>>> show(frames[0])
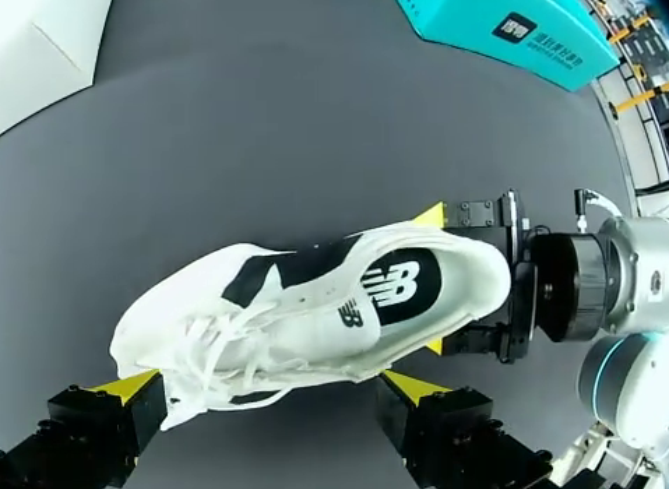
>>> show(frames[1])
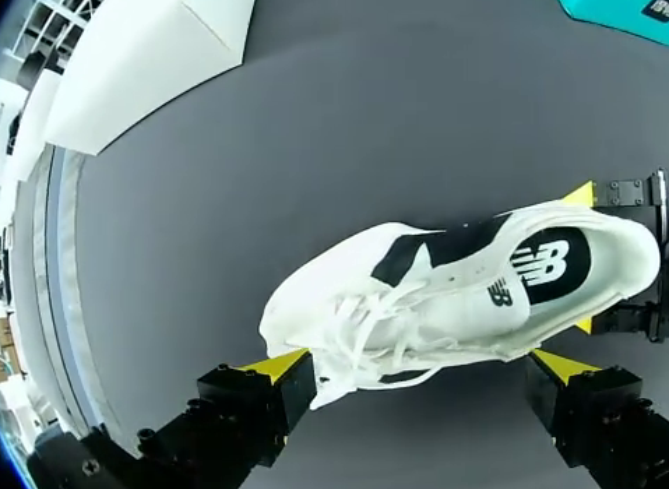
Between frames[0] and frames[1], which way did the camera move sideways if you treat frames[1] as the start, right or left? right
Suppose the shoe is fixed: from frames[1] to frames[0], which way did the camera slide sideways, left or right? right
